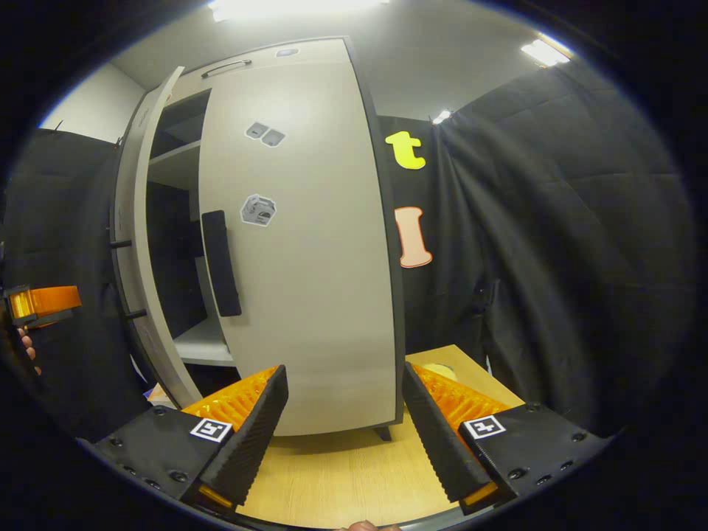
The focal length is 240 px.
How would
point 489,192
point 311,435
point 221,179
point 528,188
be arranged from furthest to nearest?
point 489,192
point 528,188
point 311,435
point 221,179

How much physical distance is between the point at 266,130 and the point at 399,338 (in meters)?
0.400

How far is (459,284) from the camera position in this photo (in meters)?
1.059

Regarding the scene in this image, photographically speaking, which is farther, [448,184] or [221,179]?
[448,184]

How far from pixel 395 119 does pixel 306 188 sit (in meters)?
1.211

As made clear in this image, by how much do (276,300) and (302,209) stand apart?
13.9 centimetres

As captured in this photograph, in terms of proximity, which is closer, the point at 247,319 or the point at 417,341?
the point at 247,319

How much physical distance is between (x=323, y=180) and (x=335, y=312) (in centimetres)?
20.1

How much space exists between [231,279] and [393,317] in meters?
0.232

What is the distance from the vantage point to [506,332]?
85.3cm

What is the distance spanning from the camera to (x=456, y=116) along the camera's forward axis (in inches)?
38.15

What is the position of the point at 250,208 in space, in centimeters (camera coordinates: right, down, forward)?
(-13.1, -8.3, 27.1)

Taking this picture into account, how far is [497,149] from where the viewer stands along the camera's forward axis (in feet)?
2.566

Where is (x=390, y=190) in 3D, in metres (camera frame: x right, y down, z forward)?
(0.052, -0.119, 0.312)

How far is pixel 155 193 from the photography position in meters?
0.405

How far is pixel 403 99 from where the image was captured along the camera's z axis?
3.729ft

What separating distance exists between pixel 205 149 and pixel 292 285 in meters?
0.256

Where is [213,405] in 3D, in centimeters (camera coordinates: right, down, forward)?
(-6.6, 7.6, 7.8)

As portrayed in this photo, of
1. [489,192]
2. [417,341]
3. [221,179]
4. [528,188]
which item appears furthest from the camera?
[417,341]

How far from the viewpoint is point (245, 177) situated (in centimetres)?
26.3

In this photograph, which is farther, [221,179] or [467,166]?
[467,166]

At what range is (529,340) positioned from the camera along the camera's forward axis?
2.353ft

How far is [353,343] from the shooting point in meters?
0.330
